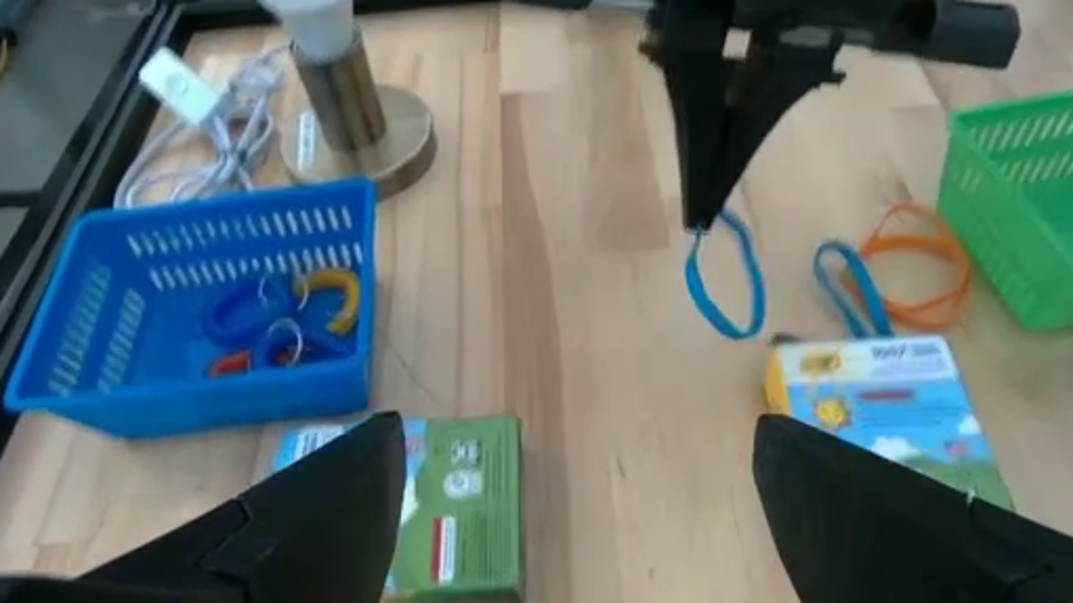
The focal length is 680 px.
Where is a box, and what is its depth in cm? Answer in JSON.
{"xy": [460, 538], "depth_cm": 26.0}
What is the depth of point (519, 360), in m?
0.338
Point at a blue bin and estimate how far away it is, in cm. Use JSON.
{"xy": [120, 354], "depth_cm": 34.4}
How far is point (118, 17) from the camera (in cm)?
223.6
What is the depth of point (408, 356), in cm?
34.5
